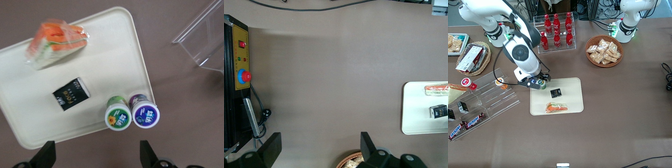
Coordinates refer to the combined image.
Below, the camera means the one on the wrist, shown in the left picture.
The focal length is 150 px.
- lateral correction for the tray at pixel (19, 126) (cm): left 24
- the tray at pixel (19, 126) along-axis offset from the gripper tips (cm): 25
